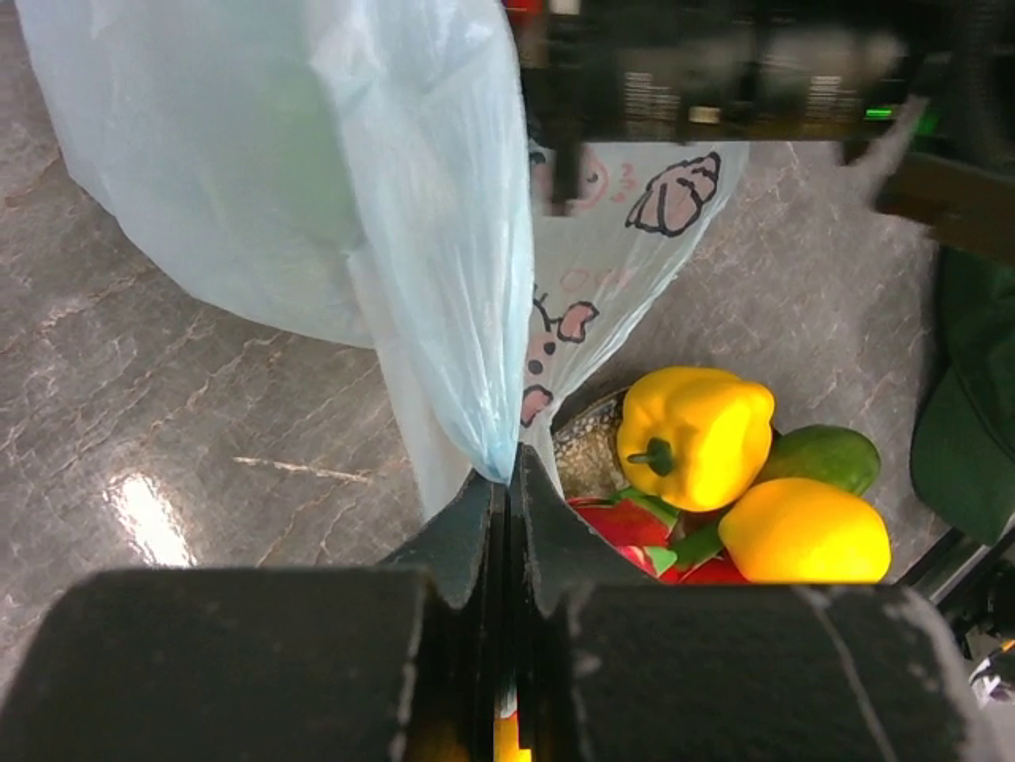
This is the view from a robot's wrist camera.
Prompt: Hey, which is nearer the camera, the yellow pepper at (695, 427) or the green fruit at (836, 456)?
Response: The yellow pepper

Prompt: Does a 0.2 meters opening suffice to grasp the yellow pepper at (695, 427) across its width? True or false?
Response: True

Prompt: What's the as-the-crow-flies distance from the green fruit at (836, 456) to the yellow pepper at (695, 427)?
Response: 0.123 meters

